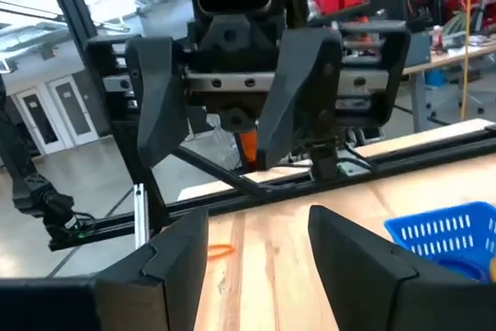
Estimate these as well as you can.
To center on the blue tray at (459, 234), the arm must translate right.
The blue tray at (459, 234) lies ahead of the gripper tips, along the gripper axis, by 8 in.
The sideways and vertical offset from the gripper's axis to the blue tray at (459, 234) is 10 in to the right and 6 in down.
